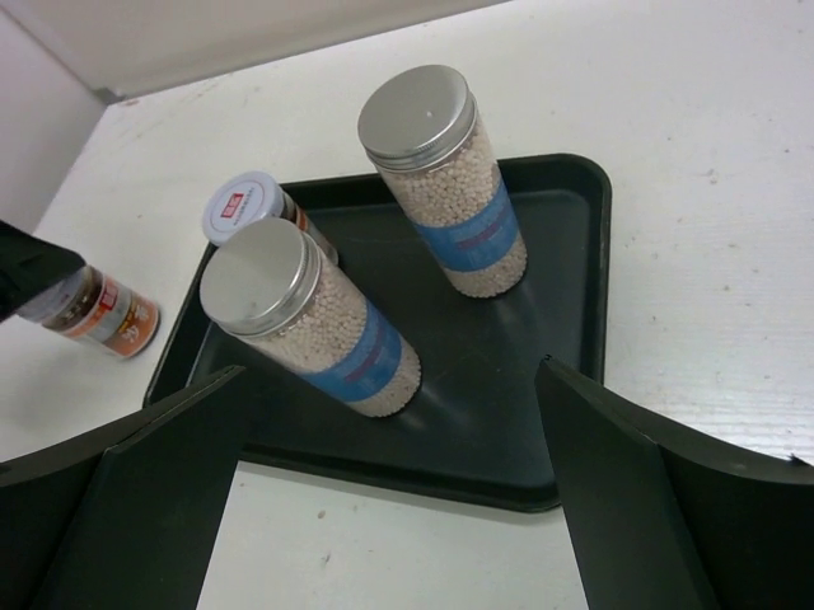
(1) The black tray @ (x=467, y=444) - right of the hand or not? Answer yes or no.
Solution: Yes
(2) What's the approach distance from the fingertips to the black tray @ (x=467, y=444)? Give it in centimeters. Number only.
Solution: 5.3
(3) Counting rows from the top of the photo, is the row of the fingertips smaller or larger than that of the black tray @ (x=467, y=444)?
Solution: Smaller
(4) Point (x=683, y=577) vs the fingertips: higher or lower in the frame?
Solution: Lower
